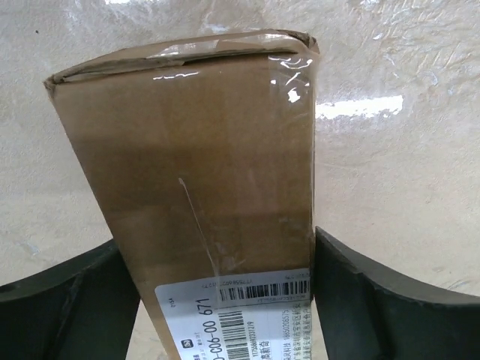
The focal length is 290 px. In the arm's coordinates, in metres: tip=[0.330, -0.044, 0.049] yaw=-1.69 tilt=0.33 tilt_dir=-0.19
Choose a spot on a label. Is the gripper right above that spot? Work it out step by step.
Label: pixel (247, 316)
Spot straight below the gripper: (228, 230)
Error right in the picture ≈ 0.008 m
Error up in the picture ≈ -0.017 m
Picture right, in the arm's axes = (cos(yaw), sin(yaw)) = (cos(-1.69), sin(-1.69)) = (-0.119, -0.993)
Picture up, in the arm's axes = (-sin(yaw), cos(yaw)) = (0.993, -0.119)
Move = error right × picture right + error up × picture up = 0.008 × (-0.119, -0.993) + (-0.017) × (0.993, -0.119) = (-0.018, -0.006) m
New position = tip + move = (0.330, -0.044) + (-0.018, -0.006) = (0.312, -0.050) m
Length of the move = √((-0.018)² + (-0.006)²) = 0.019 m
Lined up (within 0.02 m)? 0.019 < 0.02, so yes
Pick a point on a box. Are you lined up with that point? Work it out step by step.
Box: pixel (190, 130)
Spot straight below the gripper: (228, 230)
Error right in the picture ≈ -0.010 m
Error up in the picture ≈ 0.065 m
Picture right, in the arm's axes = (cos(yaw), sin(yaw)) = (cos(-1.69), sin(-1.69)) = (-0.119, -0.993)
Picture up, in the arm's axes = (-sin(yaw), cos(yaw)) = (0.993, -0.119)
Move = error right × picture right + error up × picture up = -0.010 × (-0.119, -0.993) + 0.065 × (0.993, -0.119) = (0.066, 0.002) m
New position = tip + move = (0.330, -0.044) + (0.066, 0.002) = (0.396, -0.042) m
Length of the move = √(0.066² + 0.002²) = 0.066 m
Lined up (within 0.02 m)? 0.066 ≥ 0.02, so no
